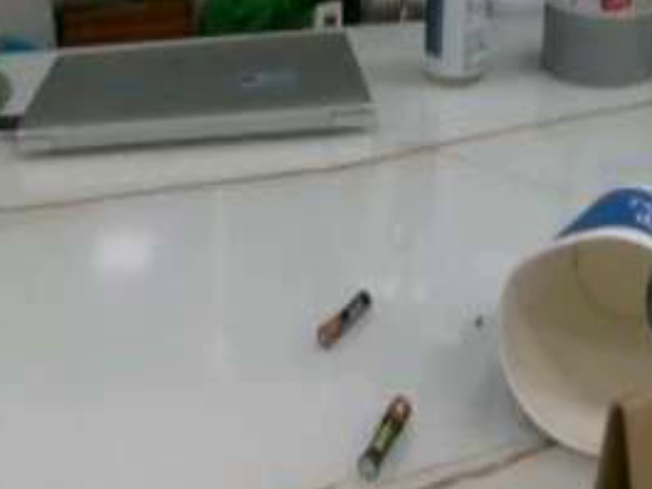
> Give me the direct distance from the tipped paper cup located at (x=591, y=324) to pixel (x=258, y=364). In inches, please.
6.7 inches
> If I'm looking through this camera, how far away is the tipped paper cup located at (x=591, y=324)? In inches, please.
15.3 inches
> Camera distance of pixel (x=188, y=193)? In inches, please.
23.5 inches
